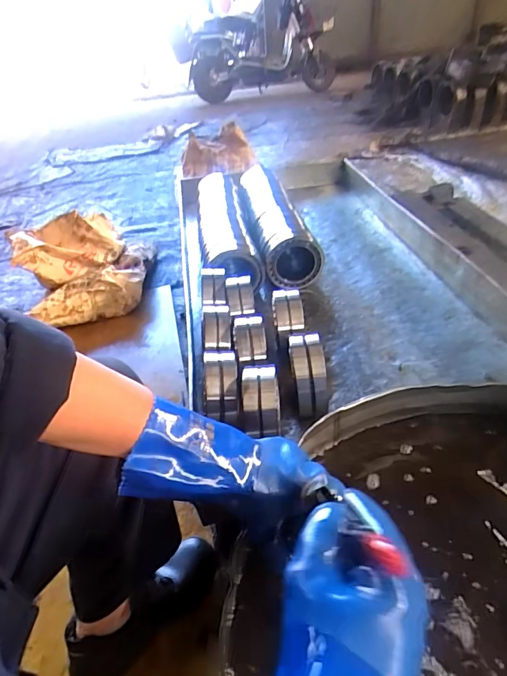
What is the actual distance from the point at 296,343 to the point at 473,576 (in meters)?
0.49

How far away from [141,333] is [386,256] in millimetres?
789

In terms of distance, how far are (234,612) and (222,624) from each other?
0.01 meters

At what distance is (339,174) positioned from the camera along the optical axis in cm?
177.8

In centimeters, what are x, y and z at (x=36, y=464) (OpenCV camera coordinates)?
(-23.0, 13.3, 46.7)

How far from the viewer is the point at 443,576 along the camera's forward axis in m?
0.46

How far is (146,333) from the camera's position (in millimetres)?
1378

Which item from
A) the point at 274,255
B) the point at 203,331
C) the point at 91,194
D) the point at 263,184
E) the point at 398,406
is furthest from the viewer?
the point at 91,194

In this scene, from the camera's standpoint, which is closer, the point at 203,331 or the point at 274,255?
the point at 203,331

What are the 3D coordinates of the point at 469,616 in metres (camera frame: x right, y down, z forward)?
(0.207, 0.267, 0.426)

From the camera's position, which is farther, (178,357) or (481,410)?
(178,357)

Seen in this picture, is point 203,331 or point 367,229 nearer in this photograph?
point 203,331

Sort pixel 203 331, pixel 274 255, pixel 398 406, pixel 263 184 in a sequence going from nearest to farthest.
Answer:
pixel 398 406 → pixel 203 331 → pixel 274 255 → pixel 263 184

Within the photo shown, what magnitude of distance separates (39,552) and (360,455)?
38.6 centimetres

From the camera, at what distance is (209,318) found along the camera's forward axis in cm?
93.9

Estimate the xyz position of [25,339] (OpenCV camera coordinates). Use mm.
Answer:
(-169, 1, 327)

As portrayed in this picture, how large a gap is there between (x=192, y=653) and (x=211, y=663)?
0.114ft

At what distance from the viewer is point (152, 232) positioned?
1.96m

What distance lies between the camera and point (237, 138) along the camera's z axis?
2088 millimetres

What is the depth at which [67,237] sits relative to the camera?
1.48m

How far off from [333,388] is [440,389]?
382 millimetres

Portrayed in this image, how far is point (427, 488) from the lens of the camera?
534 mm

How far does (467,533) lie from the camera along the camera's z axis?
0.49m
